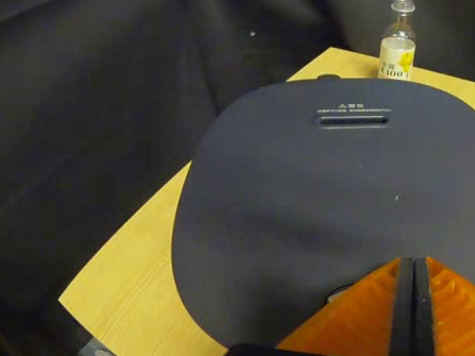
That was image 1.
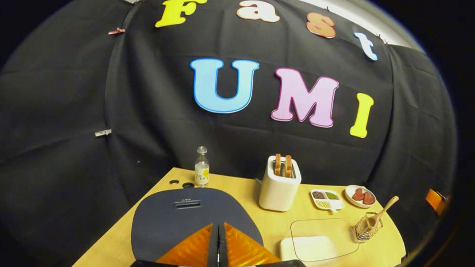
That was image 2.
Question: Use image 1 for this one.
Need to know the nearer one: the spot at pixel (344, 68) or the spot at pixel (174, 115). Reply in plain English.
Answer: Comparing the spot at pixel (344, 68) with the spot at pixel (174, 115), the nearer to the camera is the spot at pixel (344, 68).

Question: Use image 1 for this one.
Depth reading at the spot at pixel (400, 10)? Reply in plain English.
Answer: The spot at pixel (400, 10) sits 420 mm from the camera.

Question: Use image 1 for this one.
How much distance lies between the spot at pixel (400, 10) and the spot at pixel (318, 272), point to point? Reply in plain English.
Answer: Straight-line distance, the spot at pixel (400, 10) to the spot at pixel (318, 272): 472 mm.

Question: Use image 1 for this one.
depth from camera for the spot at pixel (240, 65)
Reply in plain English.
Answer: The camera is separated from the spot at pixel (240, 65) by 847 mm.

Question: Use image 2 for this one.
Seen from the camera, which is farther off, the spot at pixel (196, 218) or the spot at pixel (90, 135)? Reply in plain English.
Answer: For the spot at pixel (196, 218) versus the spot at pixel (90, 135), the deeper object is the spot at pixel (90, 135).

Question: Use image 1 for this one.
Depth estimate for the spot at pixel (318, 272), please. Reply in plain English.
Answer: From the look of it, the spot at pixel (318, 272) is 170 mm from the camera.

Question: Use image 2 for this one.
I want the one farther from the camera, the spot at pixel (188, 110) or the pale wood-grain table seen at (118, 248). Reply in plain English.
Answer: Of the spot at pixel (188, 110) and the pale wood-grain table seen at (118, 248), the one with the larger depth is the spot at pixel (188, 110).

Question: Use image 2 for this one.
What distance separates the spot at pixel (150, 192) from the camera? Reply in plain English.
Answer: From where the picture was taken, the spot at pixel (150, 192) is about 525 mm away.

